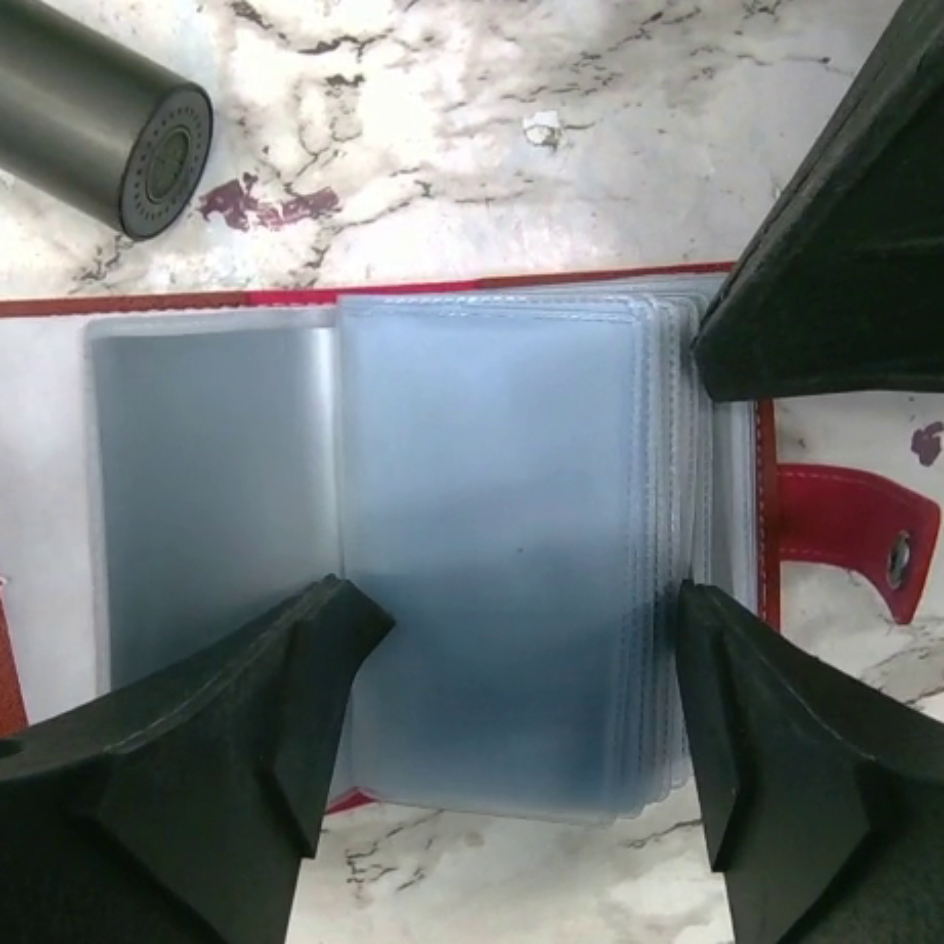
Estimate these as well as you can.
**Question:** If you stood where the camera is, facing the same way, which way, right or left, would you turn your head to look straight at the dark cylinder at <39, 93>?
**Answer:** left

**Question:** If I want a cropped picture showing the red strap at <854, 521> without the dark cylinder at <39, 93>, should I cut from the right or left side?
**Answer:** left

